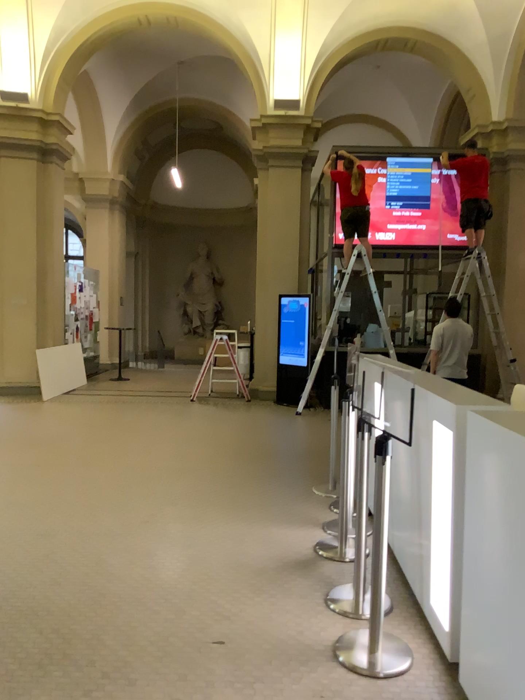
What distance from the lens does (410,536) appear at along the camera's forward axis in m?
3.05

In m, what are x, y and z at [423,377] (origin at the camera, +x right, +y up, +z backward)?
(0.78, -0.14, -2.82)

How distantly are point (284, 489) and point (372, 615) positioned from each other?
7.88 ft

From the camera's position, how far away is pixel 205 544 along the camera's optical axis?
3.69 m

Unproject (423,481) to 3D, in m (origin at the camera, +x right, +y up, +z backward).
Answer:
(0.78, -0.65, -2.82)

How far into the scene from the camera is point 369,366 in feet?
9.85

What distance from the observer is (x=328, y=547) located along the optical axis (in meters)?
3.54

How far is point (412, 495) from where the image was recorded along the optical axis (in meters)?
3.03

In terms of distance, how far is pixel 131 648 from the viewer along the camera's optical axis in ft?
8.43

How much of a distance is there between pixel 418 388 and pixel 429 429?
211 millimetres

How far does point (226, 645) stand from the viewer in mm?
2609

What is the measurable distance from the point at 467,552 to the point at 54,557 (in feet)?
8.07

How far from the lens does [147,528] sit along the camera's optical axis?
395 cm

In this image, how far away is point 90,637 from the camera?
104 inches

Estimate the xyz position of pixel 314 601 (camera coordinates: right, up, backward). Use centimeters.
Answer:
(27, -133, -302)
